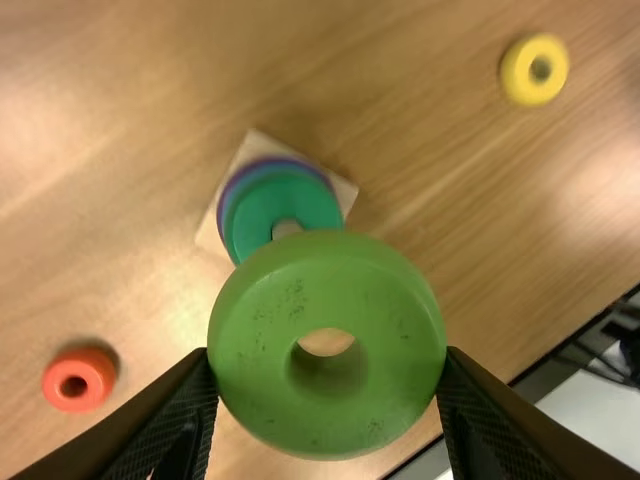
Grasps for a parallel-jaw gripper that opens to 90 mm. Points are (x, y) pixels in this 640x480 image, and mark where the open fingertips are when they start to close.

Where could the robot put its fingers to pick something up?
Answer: [[516, 26], [535, 120]]

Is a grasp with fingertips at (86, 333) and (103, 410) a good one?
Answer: Yes

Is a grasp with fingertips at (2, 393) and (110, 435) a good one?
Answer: No

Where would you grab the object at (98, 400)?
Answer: [[41, 349], [125, 397]]

